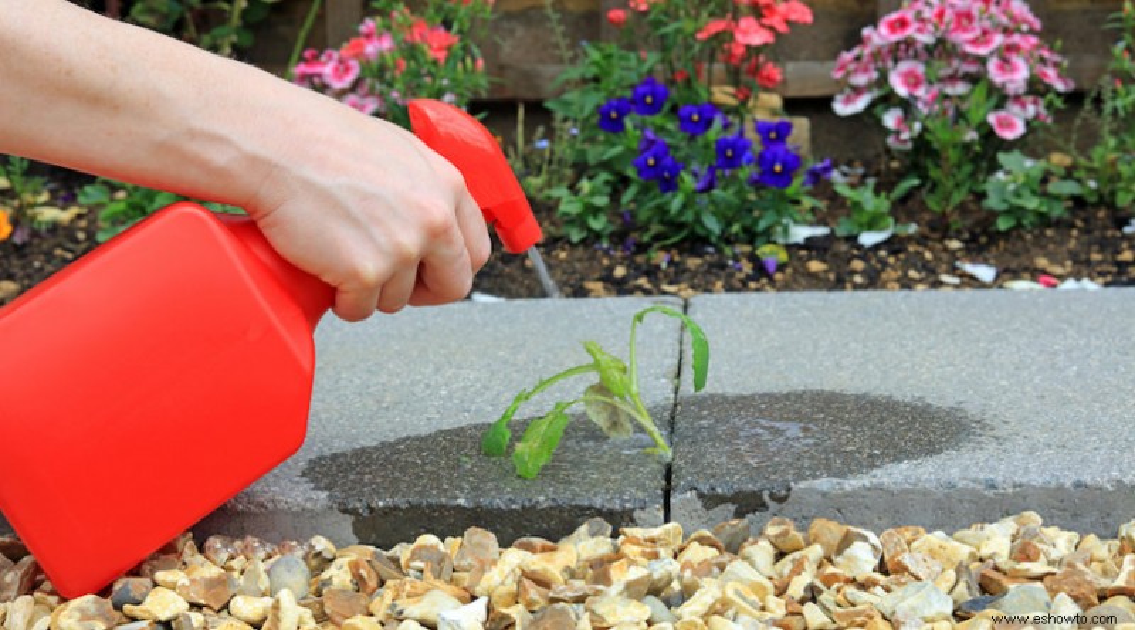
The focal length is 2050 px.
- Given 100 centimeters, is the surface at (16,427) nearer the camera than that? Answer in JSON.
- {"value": true}
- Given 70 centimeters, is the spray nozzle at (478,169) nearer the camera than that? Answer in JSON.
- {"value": false}
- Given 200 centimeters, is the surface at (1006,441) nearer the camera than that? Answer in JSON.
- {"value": true}
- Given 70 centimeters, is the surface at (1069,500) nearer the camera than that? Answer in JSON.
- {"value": false}
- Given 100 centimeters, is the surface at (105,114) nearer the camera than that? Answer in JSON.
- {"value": true}
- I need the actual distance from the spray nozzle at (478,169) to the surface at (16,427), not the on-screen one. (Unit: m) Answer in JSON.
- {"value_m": 0.238}
